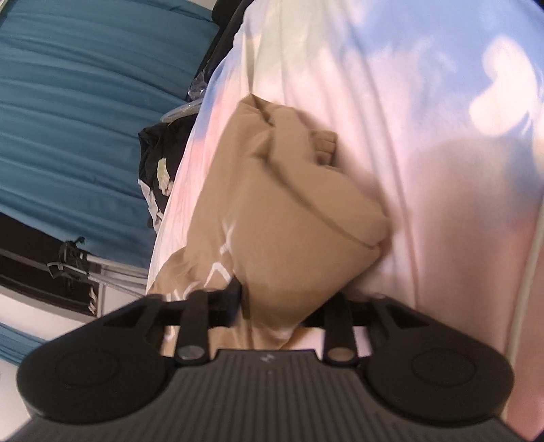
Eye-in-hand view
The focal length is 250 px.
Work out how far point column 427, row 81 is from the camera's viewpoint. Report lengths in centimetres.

10.5 cm.

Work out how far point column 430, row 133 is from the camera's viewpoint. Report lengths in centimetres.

10.4 cm.

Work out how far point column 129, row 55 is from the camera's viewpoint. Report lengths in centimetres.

115.2 cm.

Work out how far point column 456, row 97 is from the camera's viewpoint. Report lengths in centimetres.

9.1 cm.

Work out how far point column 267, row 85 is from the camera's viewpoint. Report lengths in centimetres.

25.4 cm.

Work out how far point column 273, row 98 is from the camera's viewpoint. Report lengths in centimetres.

23.8 cm.

